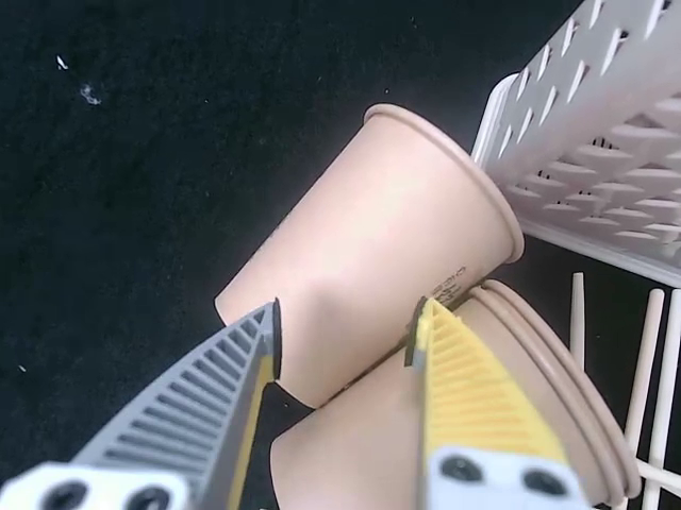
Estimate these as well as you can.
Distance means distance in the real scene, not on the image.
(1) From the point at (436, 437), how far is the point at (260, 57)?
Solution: The vector from the point at (436, 437) to the point at (260, 57) has a length of 18.6 centimetres.
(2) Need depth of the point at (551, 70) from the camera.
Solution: In camera coordinates, the point at (551, 70) has a depth of 17.2 centimetres.
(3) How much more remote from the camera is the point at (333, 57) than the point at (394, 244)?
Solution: The distance from the camera to the point at (333, 57) exceeds that to the point at (394, 244) by 7.5 centimetres.
